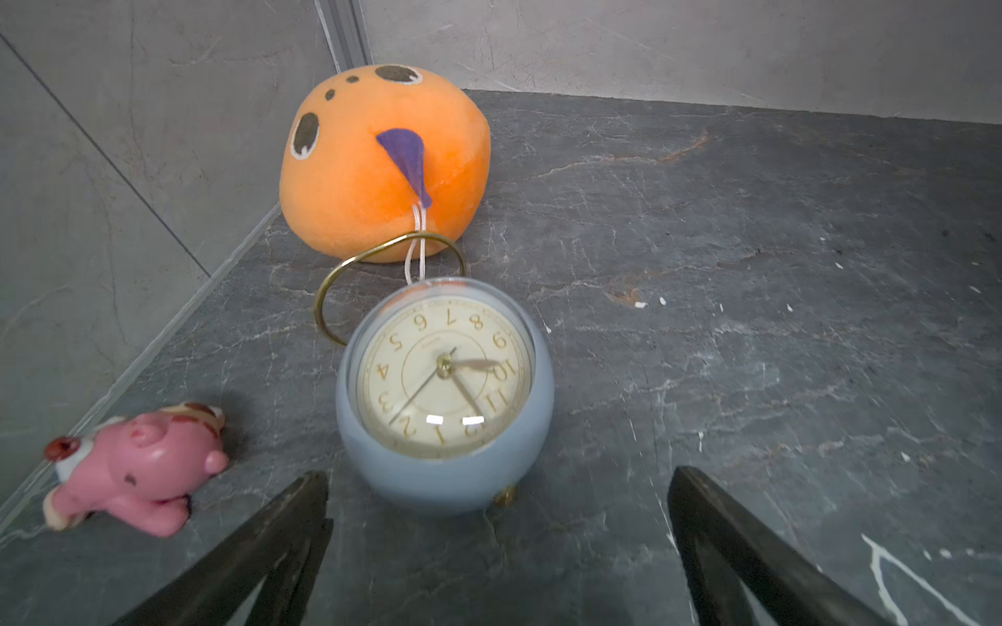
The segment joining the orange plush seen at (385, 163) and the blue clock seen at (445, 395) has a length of 10.2 centimeters.
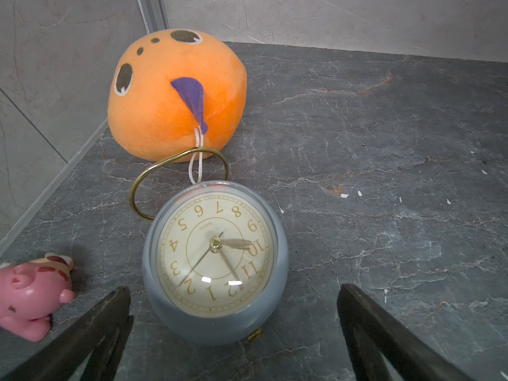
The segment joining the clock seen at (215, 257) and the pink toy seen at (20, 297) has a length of 11.4 centimeters.
